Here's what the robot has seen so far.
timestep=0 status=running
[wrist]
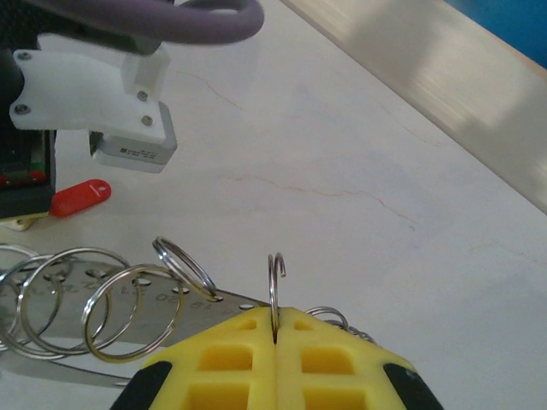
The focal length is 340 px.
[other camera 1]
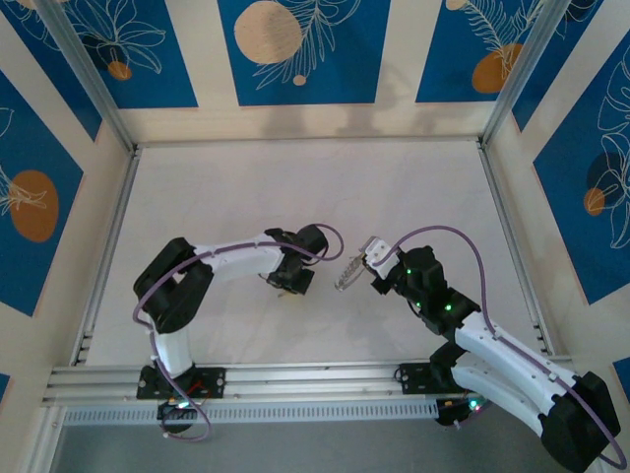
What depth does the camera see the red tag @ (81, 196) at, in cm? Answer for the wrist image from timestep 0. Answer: 24.9 cm.
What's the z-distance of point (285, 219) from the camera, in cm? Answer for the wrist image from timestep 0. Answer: 31.1 cm.
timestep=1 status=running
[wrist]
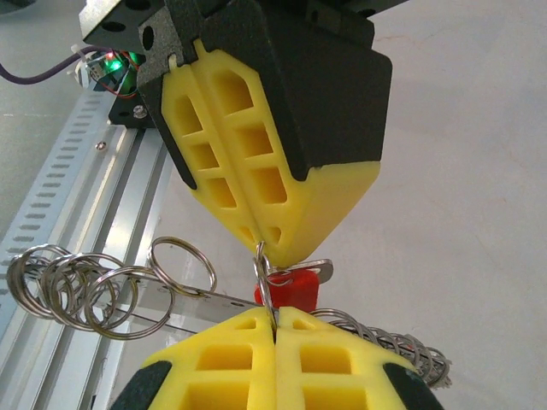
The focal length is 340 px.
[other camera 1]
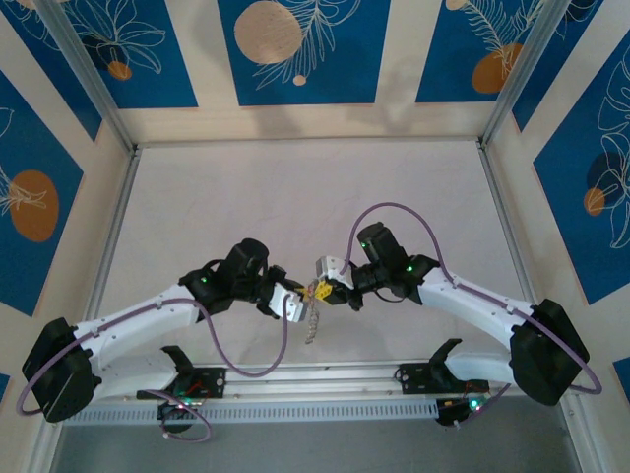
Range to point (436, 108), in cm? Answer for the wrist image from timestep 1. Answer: 32.5 cm.
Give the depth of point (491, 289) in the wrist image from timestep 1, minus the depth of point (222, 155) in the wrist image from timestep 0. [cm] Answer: -10.4 cm.
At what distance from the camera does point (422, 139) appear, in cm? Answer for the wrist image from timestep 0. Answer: 47.6 cm.
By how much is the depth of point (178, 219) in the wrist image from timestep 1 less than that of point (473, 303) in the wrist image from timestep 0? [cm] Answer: 4.5 cm.
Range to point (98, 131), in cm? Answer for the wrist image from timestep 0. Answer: 16.1 cm.
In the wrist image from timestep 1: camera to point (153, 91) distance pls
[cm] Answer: 9.4 cm.
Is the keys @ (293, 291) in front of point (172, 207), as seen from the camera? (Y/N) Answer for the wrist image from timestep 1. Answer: Y.
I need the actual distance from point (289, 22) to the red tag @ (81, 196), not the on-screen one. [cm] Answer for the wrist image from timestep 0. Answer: 47.3 cm.
